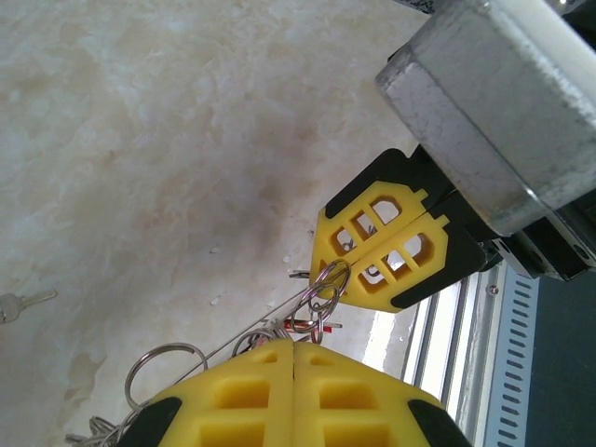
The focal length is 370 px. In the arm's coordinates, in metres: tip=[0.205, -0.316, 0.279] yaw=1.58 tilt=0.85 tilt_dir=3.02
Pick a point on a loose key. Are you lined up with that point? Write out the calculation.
Loose key: at (20, 304)
Going straight down, the gripper lands at: (250, 370)
Error right in the image ≈ -0.211 m
Error up in the image ≈ 0.052 m
Image right, in the arm's axes = (cos(yaw), sin(yaw)) = (cos(1.58), sin(1.58)) = (-0.009, 1.000)
Image up, in the arm's axes = (-sin(yaw), cos(yaw)) = (-1.000, -0.009)
Move = error right × image right + error up × image up = -0.211 × (-0.009, 1.000) + 0.052 × (-1.000, -0.009) = (-0.050, -0.211) m
New position = tip + move = (0.205, -0.316) + (-0.050, -0.211) = (0.155, -0.527) m
Length of the move = √((-0.050)² + (-0.211)²) = 0.217 m
Lined up (within 0.02 m)? 0.217 ≥ 0.02, so no
